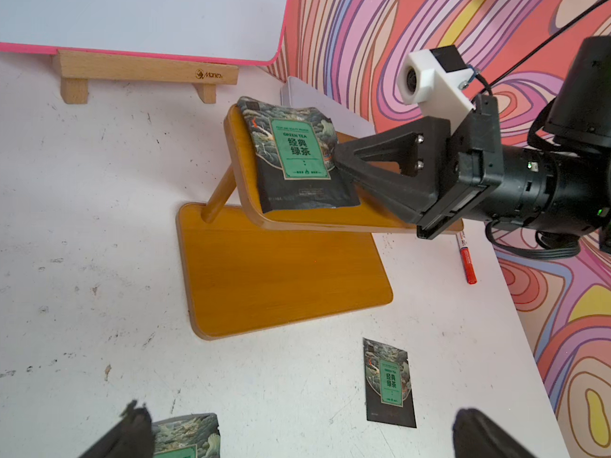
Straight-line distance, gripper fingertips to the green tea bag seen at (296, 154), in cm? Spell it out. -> eighteen centimetres
